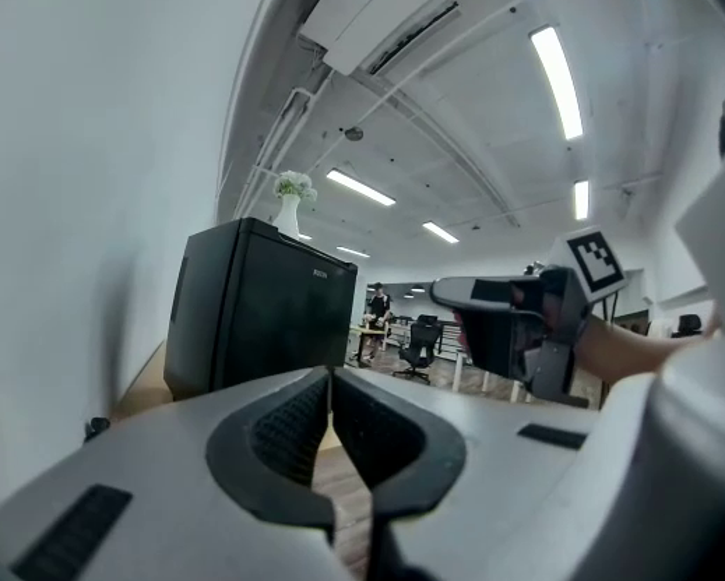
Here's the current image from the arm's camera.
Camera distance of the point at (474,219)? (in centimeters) 494.0 cm
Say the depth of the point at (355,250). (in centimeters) 578.3 cm
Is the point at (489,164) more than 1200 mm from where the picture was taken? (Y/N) Y
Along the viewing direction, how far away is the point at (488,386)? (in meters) 3.565 m
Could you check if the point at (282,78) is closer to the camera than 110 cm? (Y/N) N
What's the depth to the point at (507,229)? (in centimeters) 505.3 cm
